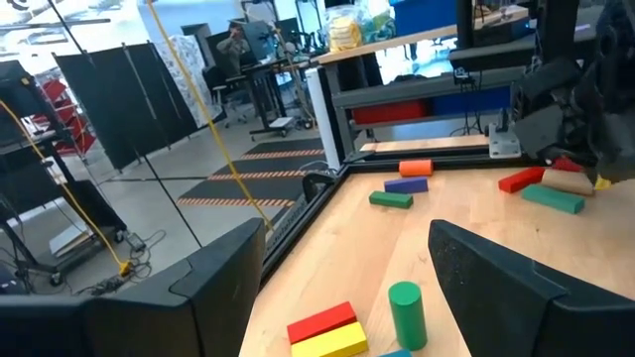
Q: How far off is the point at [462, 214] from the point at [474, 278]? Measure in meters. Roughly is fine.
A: 0.44
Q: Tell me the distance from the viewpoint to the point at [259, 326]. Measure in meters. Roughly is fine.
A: 0.38
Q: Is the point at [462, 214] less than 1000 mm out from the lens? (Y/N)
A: Y.
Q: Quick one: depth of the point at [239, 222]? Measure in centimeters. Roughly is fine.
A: 247
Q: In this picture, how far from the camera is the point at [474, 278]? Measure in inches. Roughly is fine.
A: 3
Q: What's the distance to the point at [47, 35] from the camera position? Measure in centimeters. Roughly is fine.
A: 403
